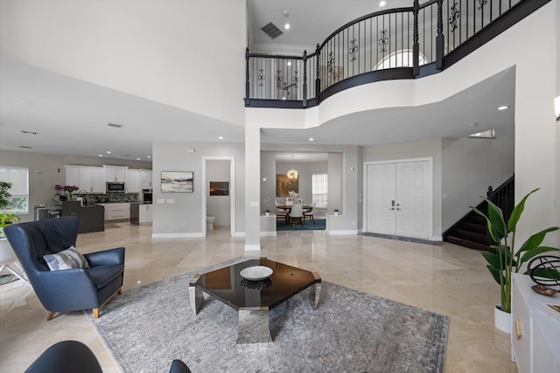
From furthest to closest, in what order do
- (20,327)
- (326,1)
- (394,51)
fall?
1. (394,51)
2. (326,1)
3. (20,327)

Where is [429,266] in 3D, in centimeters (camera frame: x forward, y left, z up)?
(408, -270, -146)

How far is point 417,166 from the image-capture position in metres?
6.29

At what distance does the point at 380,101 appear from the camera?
11.9 ft

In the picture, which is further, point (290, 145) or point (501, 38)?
point (290, 145)

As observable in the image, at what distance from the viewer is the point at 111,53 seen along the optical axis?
2871 mm

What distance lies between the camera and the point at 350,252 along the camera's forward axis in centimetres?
501

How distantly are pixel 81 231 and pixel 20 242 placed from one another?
5789 mm

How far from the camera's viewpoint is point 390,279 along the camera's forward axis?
3.50 m

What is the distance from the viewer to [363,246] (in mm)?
5453

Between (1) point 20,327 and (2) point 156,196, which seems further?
(2) point 156,196

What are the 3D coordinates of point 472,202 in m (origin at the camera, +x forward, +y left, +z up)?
(6.12, -5.22, -0.43)

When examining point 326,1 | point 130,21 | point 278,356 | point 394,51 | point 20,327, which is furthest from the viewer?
point 394,51

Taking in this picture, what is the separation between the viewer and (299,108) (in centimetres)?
489

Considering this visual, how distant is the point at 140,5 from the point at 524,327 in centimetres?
520

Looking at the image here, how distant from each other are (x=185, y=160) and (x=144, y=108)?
9.46 ft

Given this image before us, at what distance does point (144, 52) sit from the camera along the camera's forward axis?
3.21 meters

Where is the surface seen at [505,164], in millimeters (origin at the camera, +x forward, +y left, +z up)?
(6172, -6180, 600)

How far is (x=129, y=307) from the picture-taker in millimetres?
2666

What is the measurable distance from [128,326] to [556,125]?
4.42m

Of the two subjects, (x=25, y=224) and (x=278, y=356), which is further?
(x=25, y=224)

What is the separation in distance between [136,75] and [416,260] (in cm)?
570

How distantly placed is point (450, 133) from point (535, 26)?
3619mm
